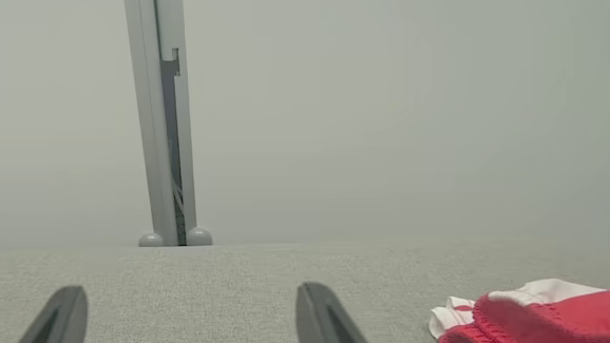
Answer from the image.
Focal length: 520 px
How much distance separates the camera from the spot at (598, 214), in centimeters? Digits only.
85.3

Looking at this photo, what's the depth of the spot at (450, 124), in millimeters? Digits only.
775

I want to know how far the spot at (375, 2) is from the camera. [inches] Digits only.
27.9

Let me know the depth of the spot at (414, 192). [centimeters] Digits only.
80.5

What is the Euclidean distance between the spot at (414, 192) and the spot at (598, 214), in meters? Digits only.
0.270

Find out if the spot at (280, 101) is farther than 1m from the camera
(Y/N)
N

